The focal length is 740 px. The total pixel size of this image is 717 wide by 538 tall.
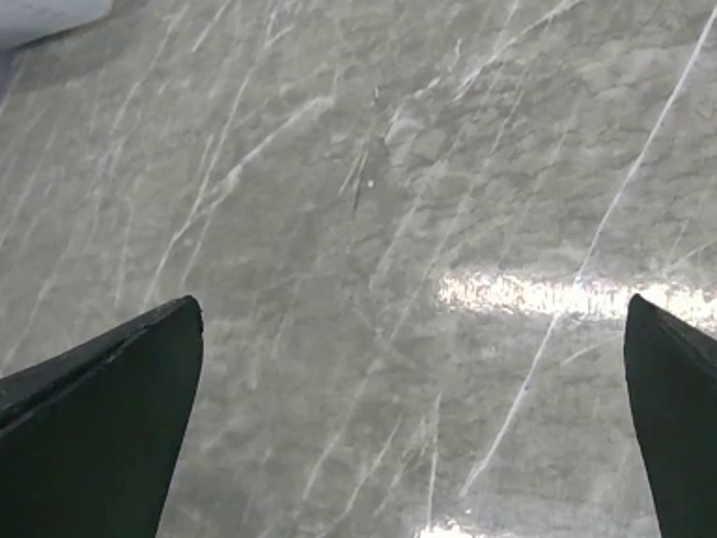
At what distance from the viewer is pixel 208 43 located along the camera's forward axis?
0.548 meters

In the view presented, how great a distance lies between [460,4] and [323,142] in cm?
11.4

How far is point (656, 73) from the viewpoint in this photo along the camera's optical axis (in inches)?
12.35

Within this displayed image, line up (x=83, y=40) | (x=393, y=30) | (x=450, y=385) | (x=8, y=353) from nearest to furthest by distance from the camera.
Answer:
(x=450, y=385), (x=393, y=30), (x=8, y=353), (x=83, y=40)

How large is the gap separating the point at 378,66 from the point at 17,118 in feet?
1.481

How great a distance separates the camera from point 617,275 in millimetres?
307

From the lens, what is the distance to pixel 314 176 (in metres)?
0.442

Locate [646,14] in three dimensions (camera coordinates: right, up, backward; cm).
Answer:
(13.4, 11.9, -32.2)

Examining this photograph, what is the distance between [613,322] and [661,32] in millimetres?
134

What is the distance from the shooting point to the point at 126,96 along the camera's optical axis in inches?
23.93

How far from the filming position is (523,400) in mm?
324

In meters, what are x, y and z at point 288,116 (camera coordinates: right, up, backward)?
(-0.044, 0.097, -0.470)

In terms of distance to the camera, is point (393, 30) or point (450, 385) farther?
point (393, 30)

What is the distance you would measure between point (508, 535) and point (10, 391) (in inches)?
10.22

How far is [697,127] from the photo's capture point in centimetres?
29.6

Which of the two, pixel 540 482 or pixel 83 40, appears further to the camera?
pixel 83 40

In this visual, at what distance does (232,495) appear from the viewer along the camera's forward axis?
42.9cm

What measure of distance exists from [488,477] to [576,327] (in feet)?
0.255

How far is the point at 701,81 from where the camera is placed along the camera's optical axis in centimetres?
29.9

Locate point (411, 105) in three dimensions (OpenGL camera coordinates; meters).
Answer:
(0.030, 0.091, -0.405)

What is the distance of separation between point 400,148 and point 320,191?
60mm

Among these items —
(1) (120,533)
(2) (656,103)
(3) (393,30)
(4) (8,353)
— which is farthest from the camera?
(4) (8,353)

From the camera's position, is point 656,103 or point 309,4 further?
point 309,4
